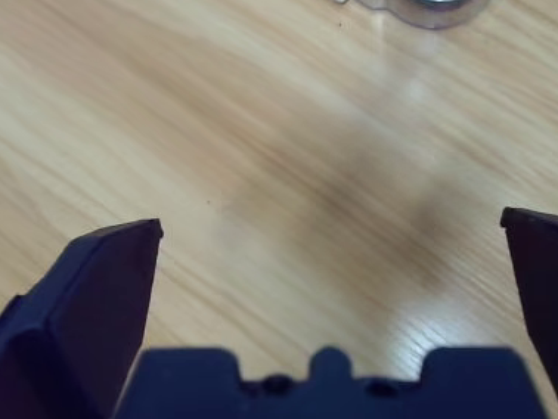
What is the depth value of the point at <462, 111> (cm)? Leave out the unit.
23.1
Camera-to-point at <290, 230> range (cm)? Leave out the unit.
24.0
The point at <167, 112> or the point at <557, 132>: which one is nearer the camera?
point at <557, 132>
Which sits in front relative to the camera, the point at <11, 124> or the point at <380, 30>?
point at <380, 30>
